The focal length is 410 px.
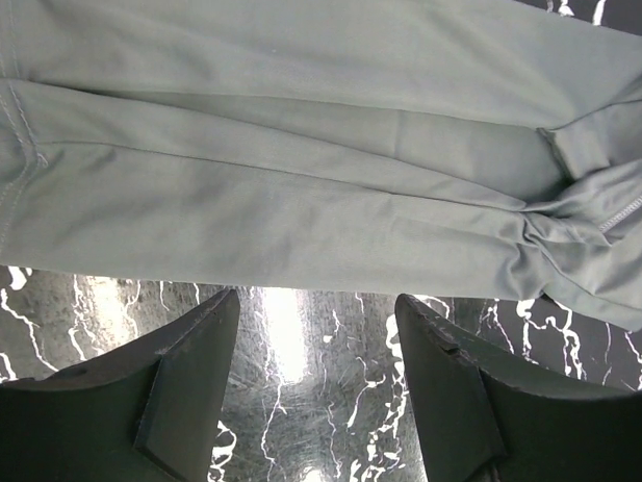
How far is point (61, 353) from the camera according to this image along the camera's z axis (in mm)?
253

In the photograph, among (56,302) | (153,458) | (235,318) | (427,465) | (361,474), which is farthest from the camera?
(361,474)

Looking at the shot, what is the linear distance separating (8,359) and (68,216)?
0.10 metres

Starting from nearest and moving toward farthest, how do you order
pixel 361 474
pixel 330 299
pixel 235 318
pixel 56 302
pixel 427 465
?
1. pixel 427 465
2. pixel 235 318
3. pixel 56 302
4. pixel 330 299
5. pixel 361 474

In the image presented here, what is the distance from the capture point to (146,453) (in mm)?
70

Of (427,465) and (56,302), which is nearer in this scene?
(427,465)

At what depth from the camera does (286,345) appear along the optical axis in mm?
298

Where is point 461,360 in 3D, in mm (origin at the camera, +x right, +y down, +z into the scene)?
(30, 25, 85)

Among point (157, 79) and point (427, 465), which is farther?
point (157, 79)

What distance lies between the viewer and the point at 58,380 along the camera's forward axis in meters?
0.06

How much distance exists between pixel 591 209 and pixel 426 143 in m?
0.15

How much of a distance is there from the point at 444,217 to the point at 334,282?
102mm

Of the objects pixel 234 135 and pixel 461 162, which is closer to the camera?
pixel 234 135

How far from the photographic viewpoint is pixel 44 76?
0.763 ft

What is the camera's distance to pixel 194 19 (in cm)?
25.2

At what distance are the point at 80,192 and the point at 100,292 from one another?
63 millimetres

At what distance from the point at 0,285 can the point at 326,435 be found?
246 millimetres

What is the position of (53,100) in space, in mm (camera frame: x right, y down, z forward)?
(-153, -80, 231)

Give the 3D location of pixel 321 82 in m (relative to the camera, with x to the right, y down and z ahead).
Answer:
(0.000, -0.109, 0.281)

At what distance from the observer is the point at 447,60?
12.09 inches

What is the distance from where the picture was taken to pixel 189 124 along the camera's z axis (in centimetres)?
25.9

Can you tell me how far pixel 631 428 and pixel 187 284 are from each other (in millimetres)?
259

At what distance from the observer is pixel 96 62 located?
239 millimetres
